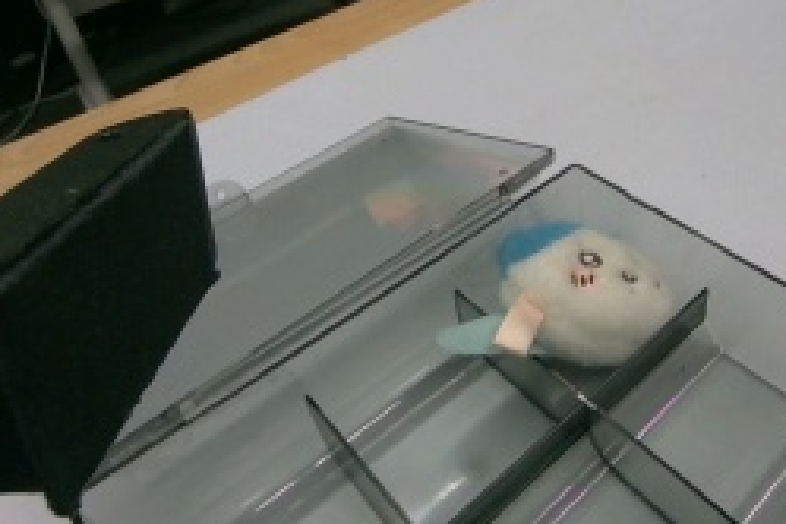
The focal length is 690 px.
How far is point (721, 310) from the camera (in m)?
0.225
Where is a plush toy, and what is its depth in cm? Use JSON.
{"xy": [585, 298], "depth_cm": 20.6}
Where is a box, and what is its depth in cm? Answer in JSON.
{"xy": [317, 434], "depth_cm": 21.4}
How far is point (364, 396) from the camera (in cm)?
22.3
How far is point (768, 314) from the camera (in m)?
0.210
